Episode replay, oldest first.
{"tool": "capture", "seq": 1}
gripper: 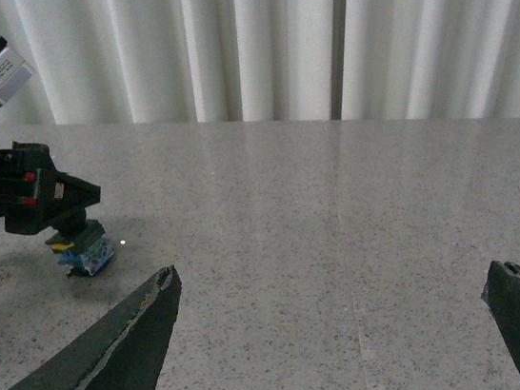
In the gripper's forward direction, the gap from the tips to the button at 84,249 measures seventeen centimetres.
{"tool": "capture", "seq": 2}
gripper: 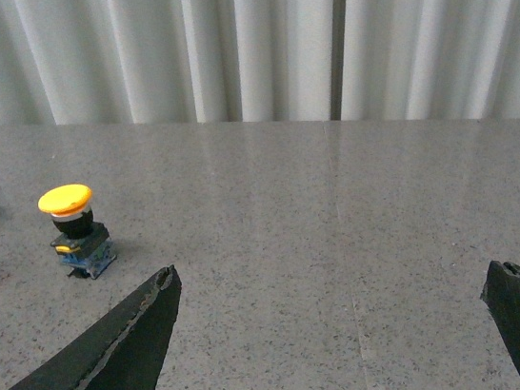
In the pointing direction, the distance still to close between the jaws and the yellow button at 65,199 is eighteen centimetres.
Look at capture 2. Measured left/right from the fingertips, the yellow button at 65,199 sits nineteen centimetres to the left.
